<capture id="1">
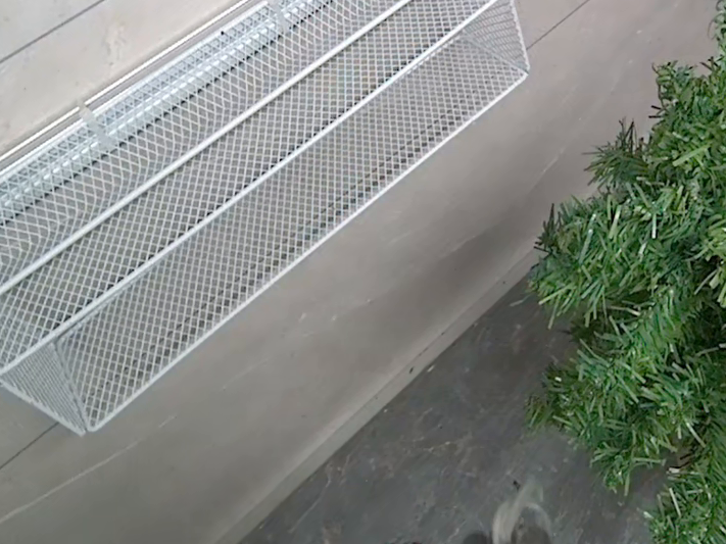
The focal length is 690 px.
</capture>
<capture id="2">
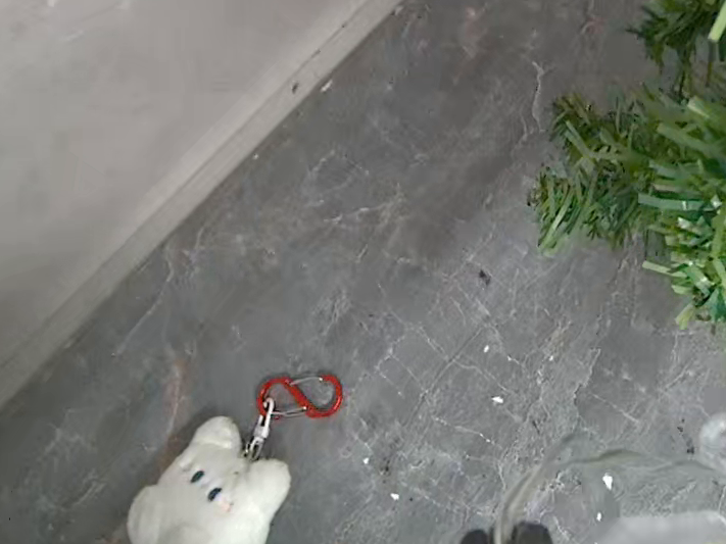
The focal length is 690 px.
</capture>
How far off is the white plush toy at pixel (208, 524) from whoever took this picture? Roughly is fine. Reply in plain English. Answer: The estimated depth of the white plush toy at pixel (208, 524) from the camera is 385mm.
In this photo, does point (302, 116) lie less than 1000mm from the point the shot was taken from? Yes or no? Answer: Yes
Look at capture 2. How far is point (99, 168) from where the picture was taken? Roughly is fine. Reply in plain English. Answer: Point (99, 168) lies at roughly 469mm from the camera.
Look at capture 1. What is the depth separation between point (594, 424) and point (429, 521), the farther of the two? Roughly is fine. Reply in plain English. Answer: The distance from the camera to point (429, 521) exceeds that to point (594, 424) by 243mm.
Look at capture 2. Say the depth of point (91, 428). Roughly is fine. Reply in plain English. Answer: Point (91, 428) sits 474mm from the camera.
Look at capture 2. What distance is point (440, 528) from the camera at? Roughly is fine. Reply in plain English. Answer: The z-distance from the camera to point (440, 528) is 375mm.
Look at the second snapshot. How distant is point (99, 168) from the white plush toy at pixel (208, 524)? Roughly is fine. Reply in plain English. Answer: Measured point to point, the white plush toy at pixel (208, 524) and point (99, 168) are 216mm apart.
